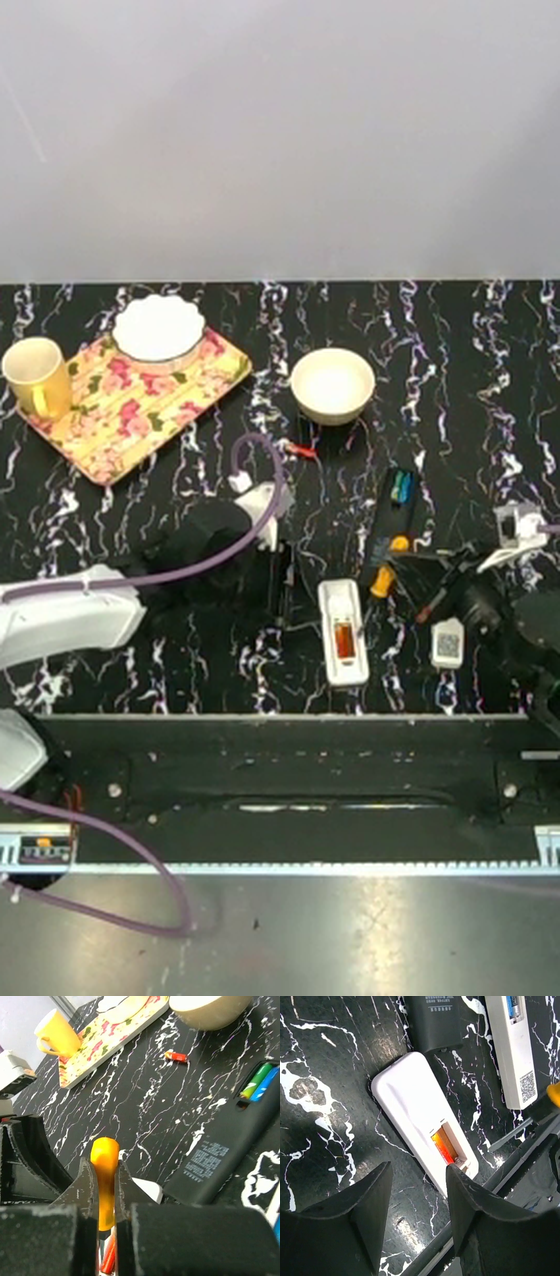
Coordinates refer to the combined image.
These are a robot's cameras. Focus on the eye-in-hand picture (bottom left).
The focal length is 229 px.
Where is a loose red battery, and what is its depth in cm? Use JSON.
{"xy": [175, 1056], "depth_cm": 34.9}
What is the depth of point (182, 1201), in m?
0.222
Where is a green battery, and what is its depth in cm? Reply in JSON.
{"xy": [254, 1080], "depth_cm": 23.6}
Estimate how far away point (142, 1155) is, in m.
0.303
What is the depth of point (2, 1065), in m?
0.202
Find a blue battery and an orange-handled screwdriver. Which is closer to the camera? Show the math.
Blue battery: at (268, 1083), depth ≈ 22.5 cm
Orange-handled screwdriver: at (105, 1149), depth ≈ 12.2 cm
Compare the depths: 12.2 < 22.5
Closer: orange-handled screwdriver
